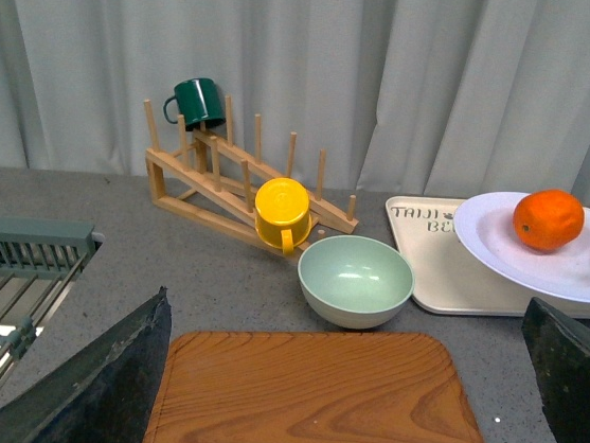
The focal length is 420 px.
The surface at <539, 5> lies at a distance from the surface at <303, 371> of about 604 mm.
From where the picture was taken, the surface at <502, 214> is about 589 mm away.
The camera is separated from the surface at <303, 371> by 425 mm.
